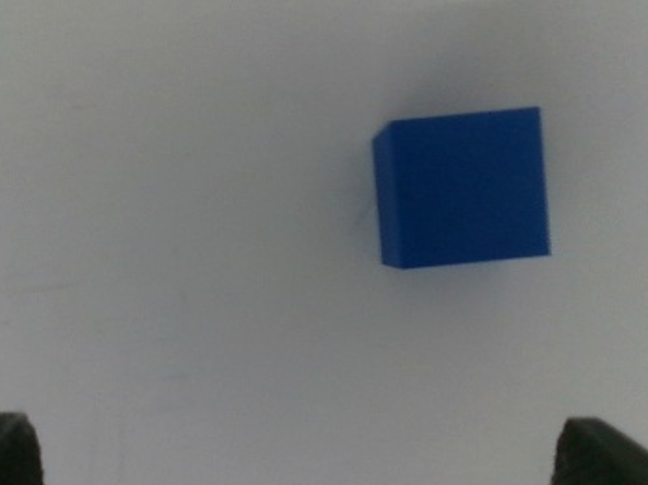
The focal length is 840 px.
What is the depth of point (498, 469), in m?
0.32
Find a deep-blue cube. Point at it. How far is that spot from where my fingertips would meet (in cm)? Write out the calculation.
Where the fingertips would meet: at (300, 474), depth ≈ 11.9 cm
Deep-blue cube: at (458, 161), depth ≈ 26.9 cm
Ahead = object depth - fingertip depth = 26.9 - 11.9 = 15.0 cm
Right of the fingertips ≈ 5.9 cm
Down from the fingertips ≈ -6.0 cm
Total distance = √(ahead² + right² + down²) = √(15.0² + 5.9² + (-6.0)²) = 17.2 cm
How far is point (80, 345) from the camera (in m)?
0.33
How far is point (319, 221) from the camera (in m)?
0.32
